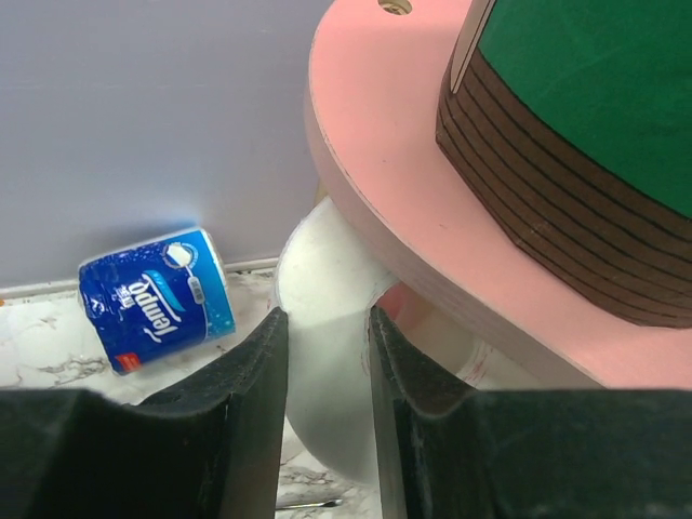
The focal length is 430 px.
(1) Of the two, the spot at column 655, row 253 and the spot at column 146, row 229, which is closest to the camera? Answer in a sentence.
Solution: The spot at column 655, row 253 is closer to the camera.
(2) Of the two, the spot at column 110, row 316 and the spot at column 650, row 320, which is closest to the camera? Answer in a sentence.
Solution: The spot at column 650, row 320 is closer to the camera.
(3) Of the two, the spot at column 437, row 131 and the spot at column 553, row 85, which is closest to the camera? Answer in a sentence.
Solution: The spot at column 553, row 85 is closer to the camera.
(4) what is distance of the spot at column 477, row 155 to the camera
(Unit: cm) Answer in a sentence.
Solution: It's about 11.2 centimeters away.
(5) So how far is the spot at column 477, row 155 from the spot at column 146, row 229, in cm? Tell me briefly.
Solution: About 37.4 centimeters, straight-line.
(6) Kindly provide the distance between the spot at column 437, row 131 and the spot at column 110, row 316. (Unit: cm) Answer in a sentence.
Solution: My estimate is 31.2 centimeters.
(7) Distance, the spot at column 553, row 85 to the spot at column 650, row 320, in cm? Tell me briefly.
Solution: 6.7 centimeters or so.
